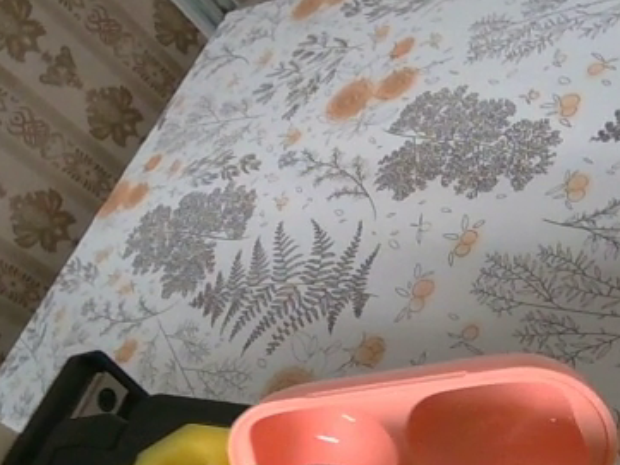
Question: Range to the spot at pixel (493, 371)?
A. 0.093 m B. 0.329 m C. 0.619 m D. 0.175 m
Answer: A. 0.093 m

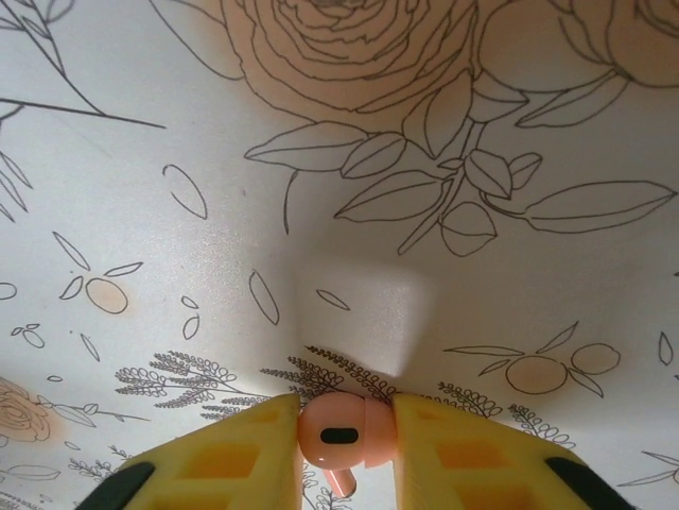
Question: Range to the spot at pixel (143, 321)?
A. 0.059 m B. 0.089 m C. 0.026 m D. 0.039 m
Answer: B. 0.089 m

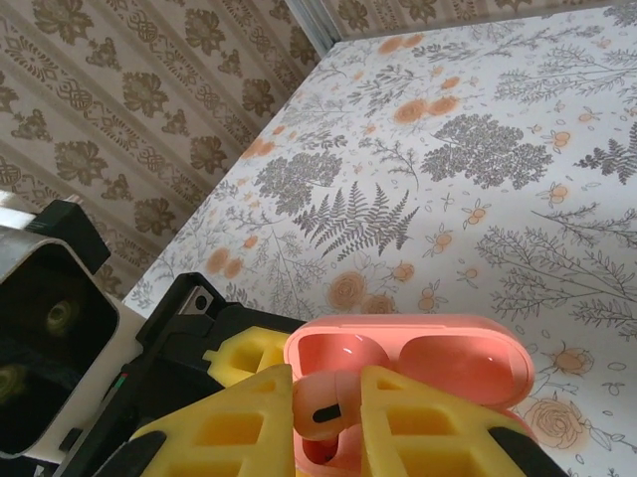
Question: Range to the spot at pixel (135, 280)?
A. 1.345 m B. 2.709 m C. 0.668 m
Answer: C. 0.668 m

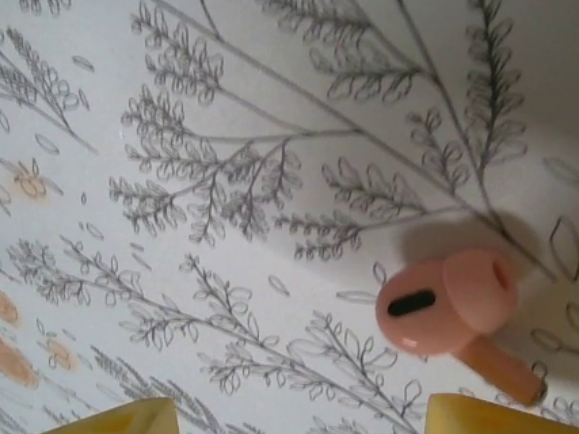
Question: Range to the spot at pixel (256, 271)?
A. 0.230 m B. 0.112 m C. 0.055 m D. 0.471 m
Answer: B. 0.112 m

